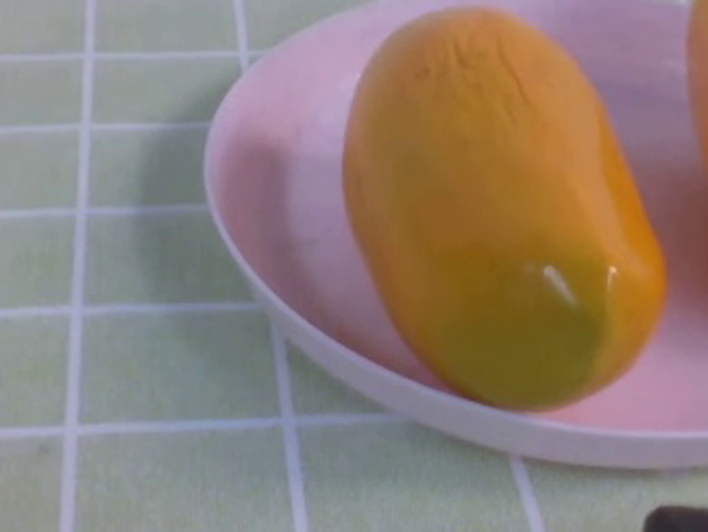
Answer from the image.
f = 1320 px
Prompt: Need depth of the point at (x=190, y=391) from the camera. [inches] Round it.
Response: Approx. 11 in

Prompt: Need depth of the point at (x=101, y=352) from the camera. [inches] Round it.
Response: Approx. 12 in

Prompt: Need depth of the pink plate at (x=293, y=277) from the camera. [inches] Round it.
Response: Approx. 13 in

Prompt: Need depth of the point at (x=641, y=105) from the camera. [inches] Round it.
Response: Approx. 15 in

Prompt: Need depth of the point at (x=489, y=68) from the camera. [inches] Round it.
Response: Approx. 11 in

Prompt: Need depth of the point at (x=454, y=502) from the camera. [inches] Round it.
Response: Approx. 11 in

